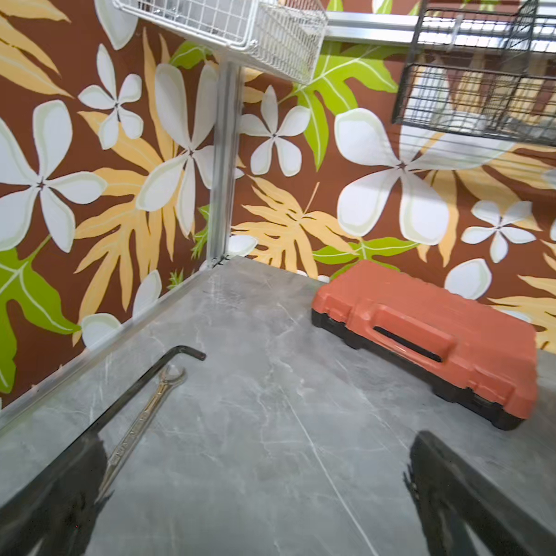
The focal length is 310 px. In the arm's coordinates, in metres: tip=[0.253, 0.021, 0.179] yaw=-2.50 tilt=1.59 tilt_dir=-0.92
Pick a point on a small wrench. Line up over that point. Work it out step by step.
Small wrench: at (124, 448)
Going straight down, the gripper lands: below the picture
Error right in the picture ≈ -0.091 m
Error up in the picture ≈ 0.122 m
Picture right, in the arm's axes = (cos(yaw), sin(yaw)) = (cos(-2.50), sin(-2.50)) = (-0.801, -0.598)
Picture up, in the arm's axes = (-sin(yaw), cos(yaw)) = (0.598, -0.801)
Move = error right · picture right + error up · picture up = -0.091 · (-0.801, -0.598) + 0.122 · (0.598, -0.801) = (0.146, -0.043) m
Target = tip + move = (0.253, 0.021) + (0.146, -0.043) = (0.399, -0.022) m
Distance to move = √(0.146² + (-0.043)²) = 0.152 m
Already lined up (within 0.02 m)? 0.152 ≥ 0.02, so no
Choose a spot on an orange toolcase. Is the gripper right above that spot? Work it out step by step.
Orange toolcase: at (389, 313)
Going straight down, the gripper lands: below the picture
Error right in the picture ≈ 0.201 m
Error up in the picture ≈ 0.299 m
Picture right, in the arm's axes = (cos(yaw), sin(yaw)) = (cos(-2.50), sin(-2.50)) = (-0.801, -0.598)
Picture up, in the arm's axes = (-sin(yaw), cos(yaw)) = (0.598, -0.801)
Move = error right · picture right + error up · picture up = 0.201 · (-0.801, -0.598) + 0.299 · (0.598, -0.801) = (0.018, -0.360) m
Target = tip + move = (0.253, 0.021) + (0.018, -0.360) = (0.271, -0.339) m
Distance to move = √(0.018² + (-0.360)²) = 0.360 m
Lined up (within 0.02 m)? 0.360 ≥ 0.02, so no
